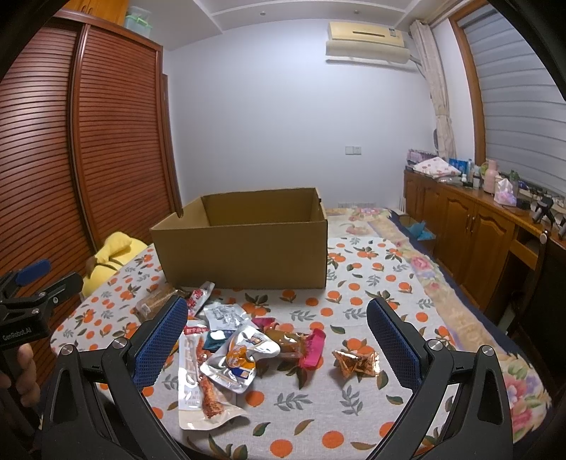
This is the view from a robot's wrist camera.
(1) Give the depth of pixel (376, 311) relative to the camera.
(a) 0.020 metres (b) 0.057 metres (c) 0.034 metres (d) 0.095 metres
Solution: d
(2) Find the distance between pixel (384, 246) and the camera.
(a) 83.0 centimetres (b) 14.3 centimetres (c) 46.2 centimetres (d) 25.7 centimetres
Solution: c
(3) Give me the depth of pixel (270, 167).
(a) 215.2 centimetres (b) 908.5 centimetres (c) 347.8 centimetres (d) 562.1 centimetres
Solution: a
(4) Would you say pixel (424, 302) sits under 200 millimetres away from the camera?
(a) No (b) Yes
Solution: a
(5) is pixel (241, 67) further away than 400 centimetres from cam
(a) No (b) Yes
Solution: a
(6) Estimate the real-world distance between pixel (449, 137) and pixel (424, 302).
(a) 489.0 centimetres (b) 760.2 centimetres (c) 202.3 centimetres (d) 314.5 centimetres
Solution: c
